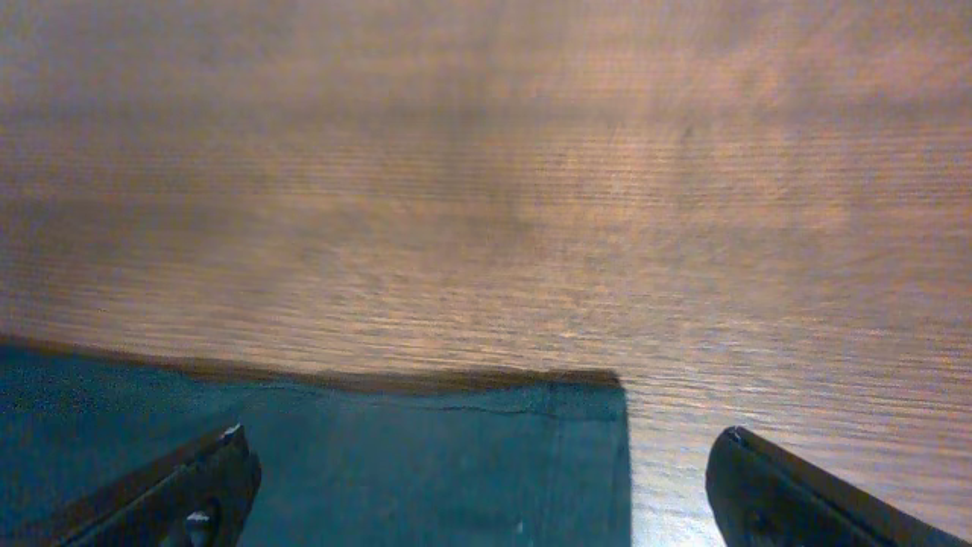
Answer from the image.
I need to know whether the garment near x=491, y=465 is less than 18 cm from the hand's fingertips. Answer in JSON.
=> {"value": true}
